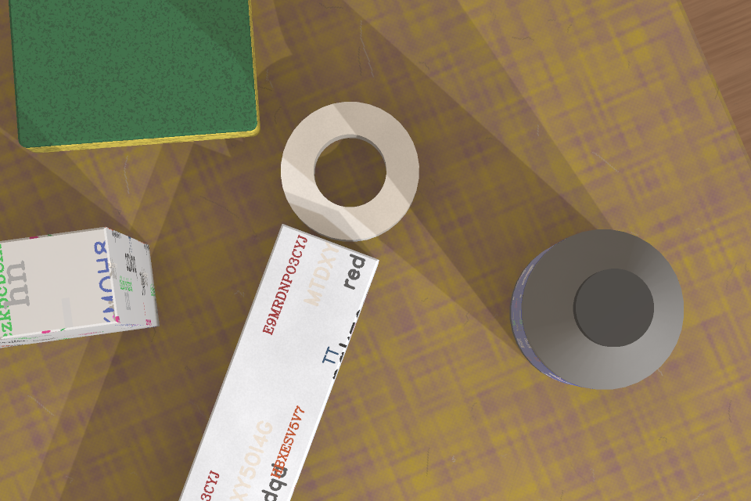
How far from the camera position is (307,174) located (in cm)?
107.7

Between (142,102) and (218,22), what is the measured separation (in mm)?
48

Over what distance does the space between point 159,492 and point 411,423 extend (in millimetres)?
115

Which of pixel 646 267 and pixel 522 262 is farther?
pixel 522 262

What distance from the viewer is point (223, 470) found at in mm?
1053

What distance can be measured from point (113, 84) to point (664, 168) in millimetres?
247

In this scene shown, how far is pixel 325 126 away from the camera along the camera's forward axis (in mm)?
1077

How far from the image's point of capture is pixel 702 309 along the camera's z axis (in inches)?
43.03

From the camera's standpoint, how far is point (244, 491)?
41.43 inches

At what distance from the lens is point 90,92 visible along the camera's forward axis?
1.062m

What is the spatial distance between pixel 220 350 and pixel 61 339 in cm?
7.1

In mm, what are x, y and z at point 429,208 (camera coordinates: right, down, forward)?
(24, -19, 1095)

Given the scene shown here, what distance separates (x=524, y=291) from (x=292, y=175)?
136mm

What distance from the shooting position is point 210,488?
1.052 meters

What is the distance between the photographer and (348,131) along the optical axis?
1.077 metres

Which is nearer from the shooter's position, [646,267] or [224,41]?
[646,267]

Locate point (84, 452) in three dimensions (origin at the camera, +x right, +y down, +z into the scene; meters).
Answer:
(-0.129, 0.089, 1.091)

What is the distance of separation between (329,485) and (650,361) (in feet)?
0.596

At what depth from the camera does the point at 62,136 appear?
3.481 feet

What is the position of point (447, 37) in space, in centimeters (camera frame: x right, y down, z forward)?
(3.2, -9.5, 109.8)
